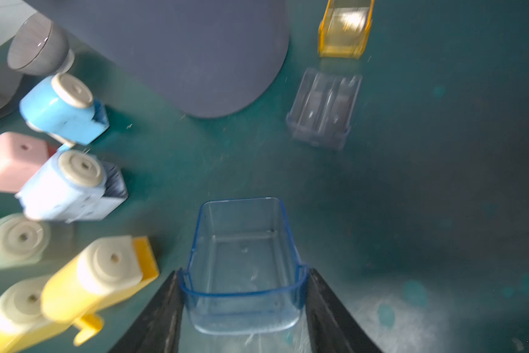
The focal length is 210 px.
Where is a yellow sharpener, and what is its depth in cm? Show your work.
Location: (345, 25)
Opposite edges: (323, 16), (371, 24)
Apparent size = sqrt((371 - 323)^2 + (24 - 16)^2) = 49 px
Real size: about 4.8 cm
Distance = focal length * real size / apparent size = 210 * 4.8 / 49 = 20.6 cm
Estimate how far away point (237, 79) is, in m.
0.21
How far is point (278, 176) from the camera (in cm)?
22.4
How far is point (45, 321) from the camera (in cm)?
20.3
